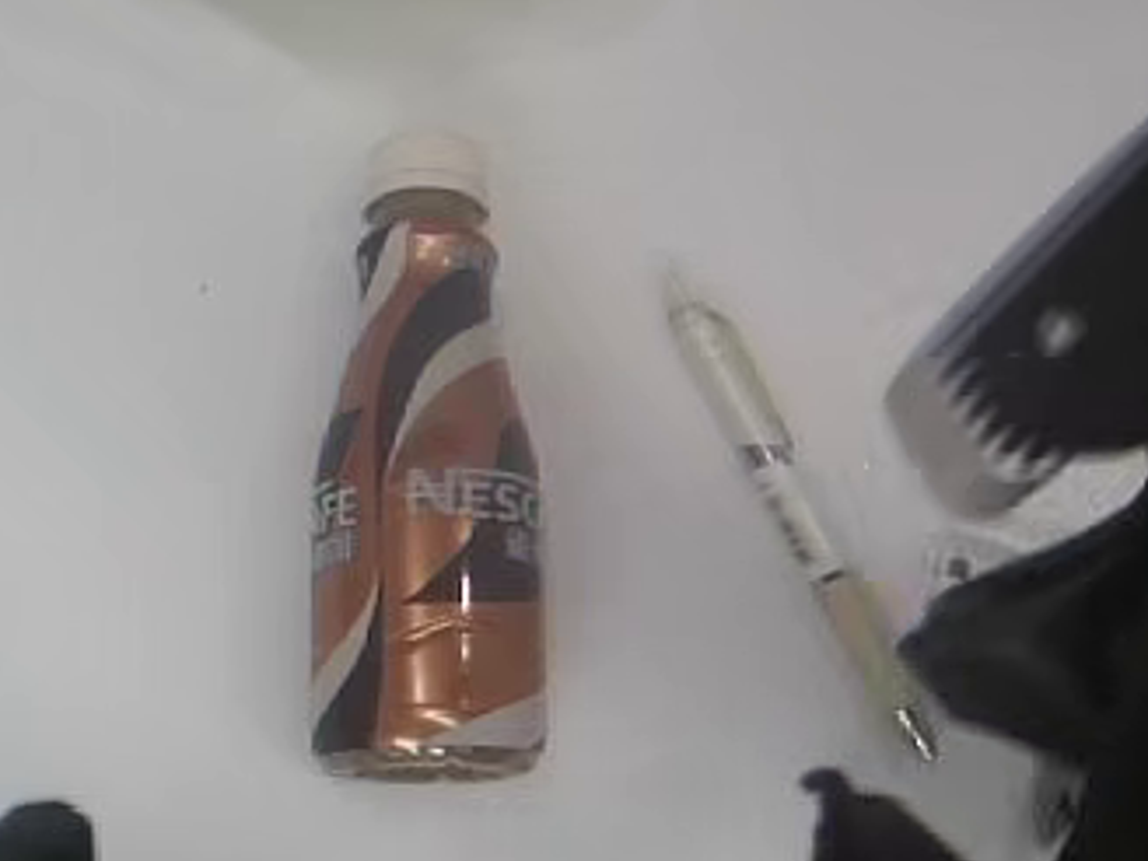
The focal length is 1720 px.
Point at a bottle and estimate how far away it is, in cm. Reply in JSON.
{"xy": [428, 684], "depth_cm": 39.4}
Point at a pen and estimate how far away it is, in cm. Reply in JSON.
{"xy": [722, 369], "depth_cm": 47.0}
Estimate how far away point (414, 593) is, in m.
0.399
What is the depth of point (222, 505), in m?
0.456
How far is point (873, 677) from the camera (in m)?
0.457
